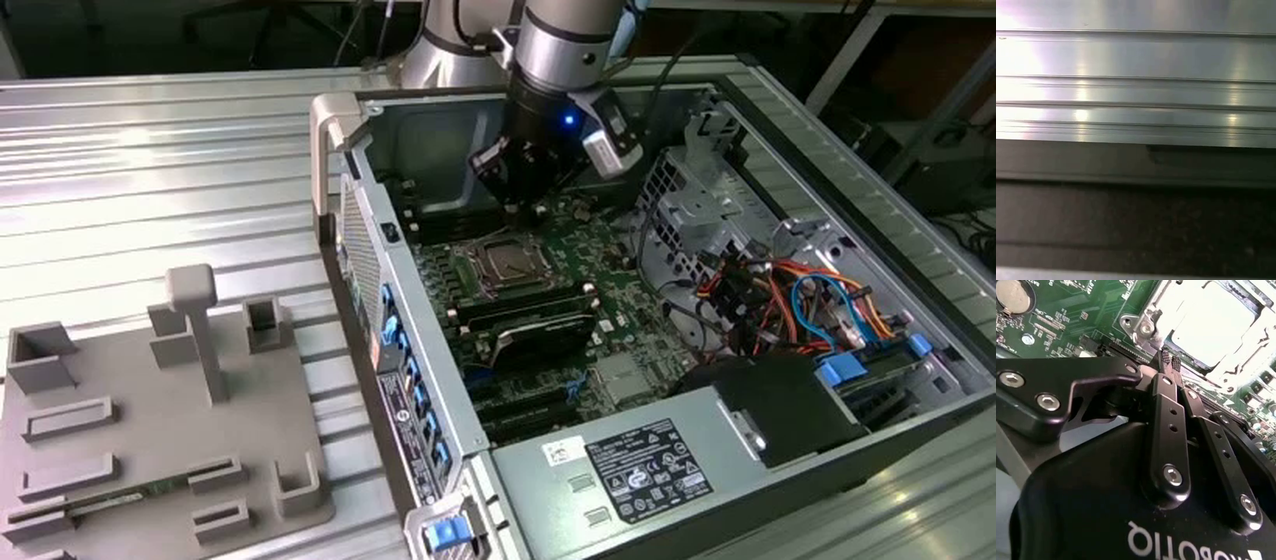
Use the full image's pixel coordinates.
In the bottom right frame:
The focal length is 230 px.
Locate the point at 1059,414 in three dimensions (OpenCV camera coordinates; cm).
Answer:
(-2.4, -0.2, 7.5)

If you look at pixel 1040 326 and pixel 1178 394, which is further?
pixel 1040 326

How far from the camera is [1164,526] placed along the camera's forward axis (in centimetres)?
6.4

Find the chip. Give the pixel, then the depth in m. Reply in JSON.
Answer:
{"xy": [1211, 320], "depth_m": 0.143}

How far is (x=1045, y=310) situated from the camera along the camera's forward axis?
151 millimetres

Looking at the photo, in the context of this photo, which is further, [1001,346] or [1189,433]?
[1001,346]

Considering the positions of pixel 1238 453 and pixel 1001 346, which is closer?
pixel 1238 453

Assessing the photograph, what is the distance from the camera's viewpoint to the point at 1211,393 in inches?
7.20

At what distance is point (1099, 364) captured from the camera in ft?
0.355

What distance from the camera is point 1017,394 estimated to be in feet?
0.238

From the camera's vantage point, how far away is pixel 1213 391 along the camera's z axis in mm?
182

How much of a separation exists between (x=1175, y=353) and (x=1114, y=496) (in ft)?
0.409

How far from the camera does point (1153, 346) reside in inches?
6.19

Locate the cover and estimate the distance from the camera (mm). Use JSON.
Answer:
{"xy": [1147, 320], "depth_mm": 147}

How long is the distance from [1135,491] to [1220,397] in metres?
0.141

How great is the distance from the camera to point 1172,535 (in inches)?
2.48

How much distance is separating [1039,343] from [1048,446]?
11.3 cm

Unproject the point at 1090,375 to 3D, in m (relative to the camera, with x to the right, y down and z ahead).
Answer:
(-0.019, -0.018, 0.098)

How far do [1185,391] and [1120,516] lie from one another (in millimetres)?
88
